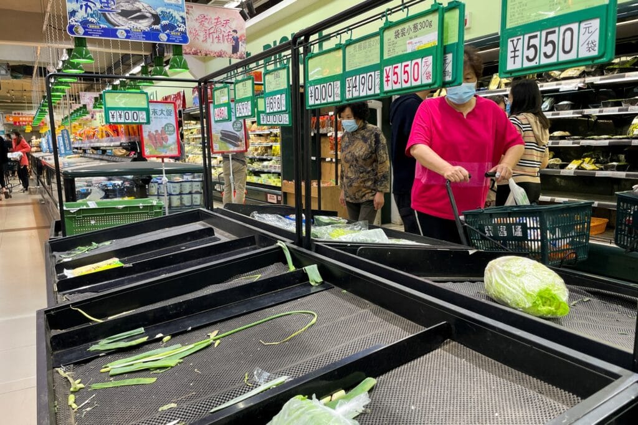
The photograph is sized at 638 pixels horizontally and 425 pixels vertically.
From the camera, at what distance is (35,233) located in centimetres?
754

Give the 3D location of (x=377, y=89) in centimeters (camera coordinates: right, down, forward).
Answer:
(19, -39, 135)

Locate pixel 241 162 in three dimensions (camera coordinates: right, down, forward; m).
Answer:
(-1.34, -0.87, 7.41)

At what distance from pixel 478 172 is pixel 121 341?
76.9 inches

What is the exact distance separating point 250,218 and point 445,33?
1605mm

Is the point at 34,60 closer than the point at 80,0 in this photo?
No

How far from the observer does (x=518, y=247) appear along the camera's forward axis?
1.76m

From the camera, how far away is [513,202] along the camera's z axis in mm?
3154

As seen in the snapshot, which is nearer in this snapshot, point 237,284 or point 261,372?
point 261,372

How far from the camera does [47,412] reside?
0.91m

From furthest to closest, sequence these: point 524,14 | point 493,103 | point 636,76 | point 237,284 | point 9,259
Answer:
point 9,259, point 636,76, point 493,103, point 237,284, point 524,14

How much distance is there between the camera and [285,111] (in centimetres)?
192

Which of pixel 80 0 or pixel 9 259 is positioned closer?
pixel 80 0

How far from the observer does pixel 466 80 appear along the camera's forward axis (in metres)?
2.28

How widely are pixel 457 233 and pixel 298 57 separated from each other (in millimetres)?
1419

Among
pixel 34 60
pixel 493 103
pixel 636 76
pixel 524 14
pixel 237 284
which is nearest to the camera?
pixel 524 14

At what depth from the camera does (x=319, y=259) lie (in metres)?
1.62

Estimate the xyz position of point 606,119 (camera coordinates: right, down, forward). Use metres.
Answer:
(3.18, -1.02, 4.74)

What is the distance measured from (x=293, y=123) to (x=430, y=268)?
813 millimetres

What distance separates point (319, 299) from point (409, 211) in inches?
83.9

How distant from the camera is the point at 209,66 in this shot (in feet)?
39.0

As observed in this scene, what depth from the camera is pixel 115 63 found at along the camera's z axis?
51.7 ft

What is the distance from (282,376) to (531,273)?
820 millimetres
